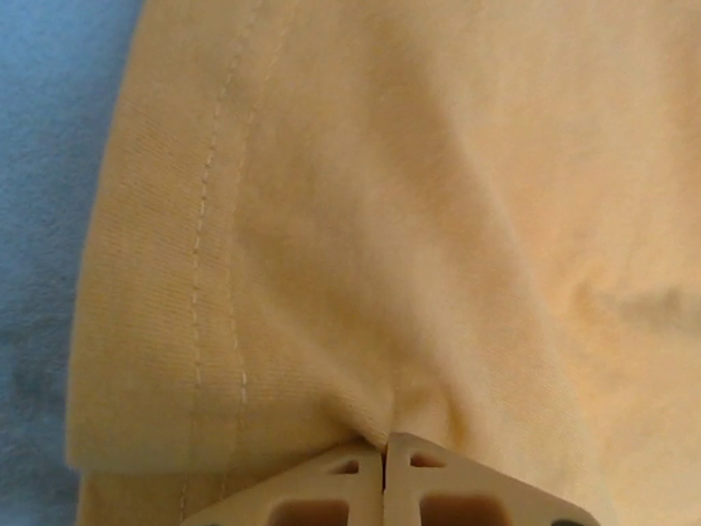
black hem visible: no
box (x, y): not in the image
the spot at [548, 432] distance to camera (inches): 4.9
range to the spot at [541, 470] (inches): 4.9
